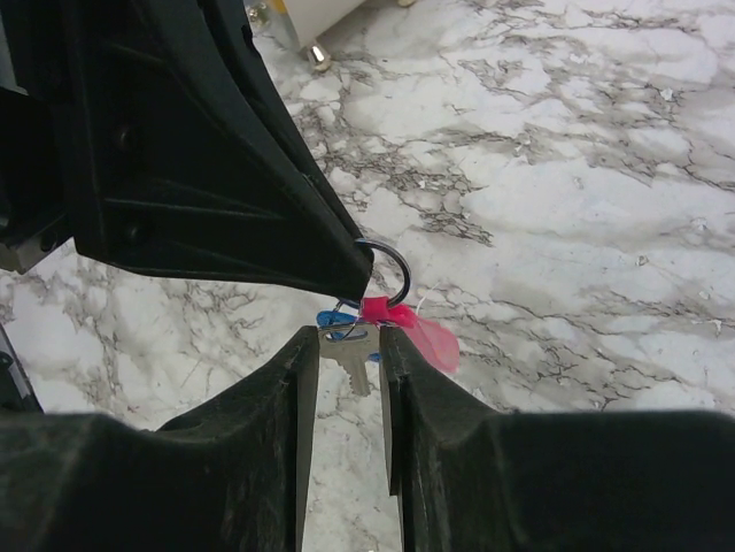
> I want to know how far the spot at 645,358 is from the camera.
(A) 28.0cm (B) 14.5cm (C) 105.3cm (D) 54.3cm
(A)
> I want to know how far the spot at 430,390 is from the camera.
(A) 13.6cm (B) 6.0cm (C) 9.1cm (D) 20.6cm
(C)
> I want to know how far the spot at 159,406 is from the camera.
(A) 20.4cm (B) 40.3cm
(B)
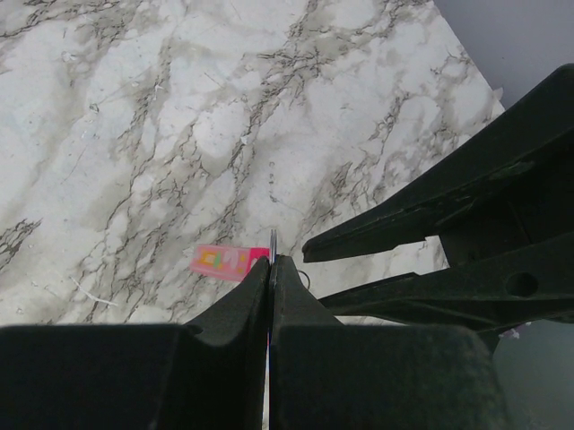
> I want to know how far the spot at 118,203 is from the camera.
(A) 6.8cm (B) 29.6cm (C) 11.1cm (D) 18.1cm
(B)
> I want to know how far the spot at 539,30 is from the camera.
(A) 49.0cm (B) 77.6cm (C) 122.8cm
(A)
> I want to know how far the spot at 398,76 is from the camera.
(A) 45.8cm (B) 15.4cm (C) 26.5cm
(A)
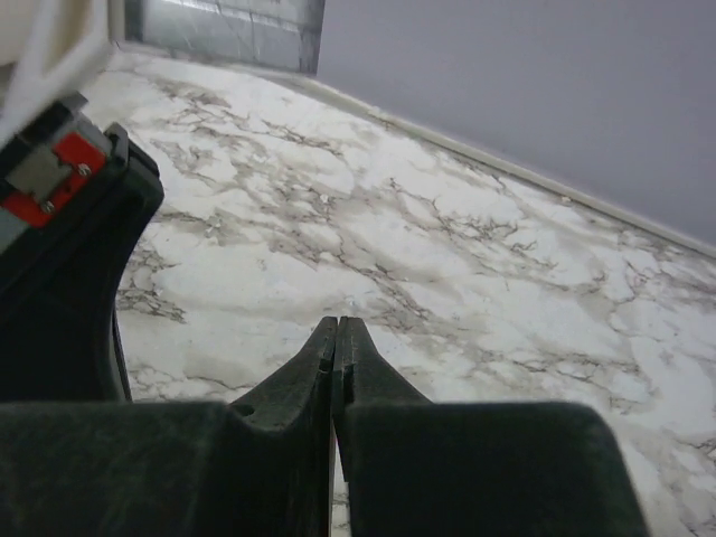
> I want to know how far the spot at 12,283 is from the camera.
(A) 2.0cm (B) 4.3cm (C) 9.1cm (D) 0.9cm
(C)
> I want to know how far the spot at 661,162 is from the camera.
(A) 24.4cm (B) 49.0cm
(B)
> I want to know how far the spot at 437,152 is from the camera.
(A) 53.0cm (B) 110.9cm (C) 25.3cm (D) 12.1cm
(A)
